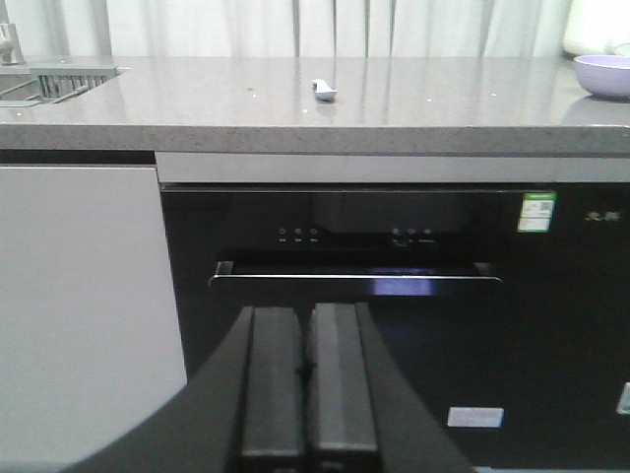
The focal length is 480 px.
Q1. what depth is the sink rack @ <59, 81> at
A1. 1129 millimetres

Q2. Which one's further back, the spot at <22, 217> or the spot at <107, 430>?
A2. the spot at <107, 430>

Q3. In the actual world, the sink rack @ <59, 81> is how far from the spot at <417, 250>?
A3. 901 millimetres

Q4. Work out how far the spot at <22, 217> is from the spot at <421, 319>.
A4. 664 millimetres

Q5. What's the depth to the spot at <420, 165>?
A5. 719 millimetres

